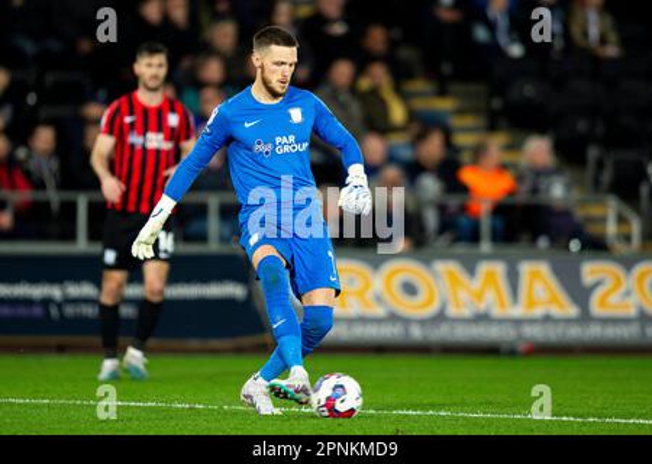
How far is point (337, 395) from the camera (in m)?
8.727
